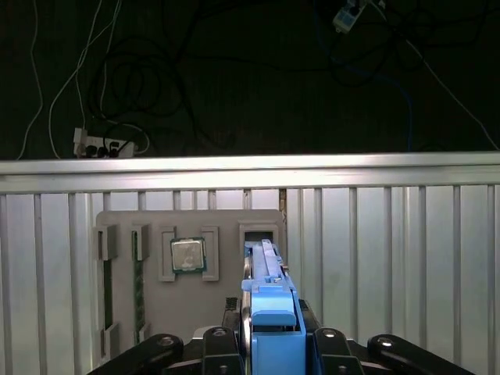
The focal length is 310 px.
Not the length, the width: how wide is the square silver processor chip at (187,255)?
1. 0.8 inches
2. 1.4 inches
2. 1.4 inches
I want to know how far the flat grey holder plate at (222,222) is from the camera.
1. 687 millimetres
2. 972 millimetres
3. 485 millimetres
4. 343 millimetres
4. 343 millimetres
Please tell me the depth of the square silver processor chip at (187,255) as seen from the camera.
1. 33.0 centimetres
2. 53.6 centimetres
1. 33.0 centimetres
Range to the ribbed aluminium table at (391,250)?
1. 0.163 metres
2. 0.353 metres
2. 0.353 metres
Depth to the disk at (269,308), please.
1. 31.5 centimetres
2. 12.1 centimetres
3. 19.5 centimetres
2. 12.1 centimetres
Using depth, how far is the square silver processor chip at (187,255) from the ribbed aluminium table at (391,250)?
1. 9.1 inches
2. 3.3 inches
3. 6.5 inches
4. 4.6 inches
1. 9.1 inches
